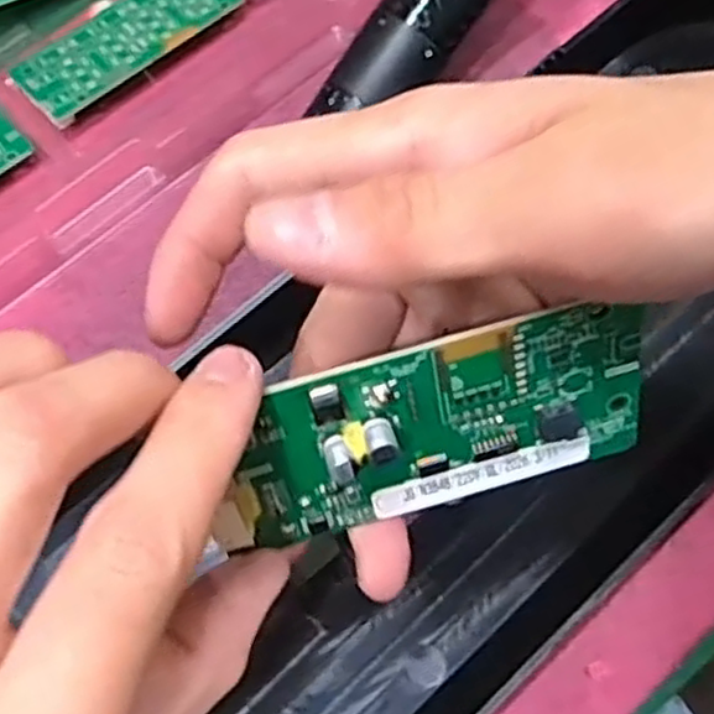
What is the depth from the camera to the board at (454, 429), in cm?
17.9
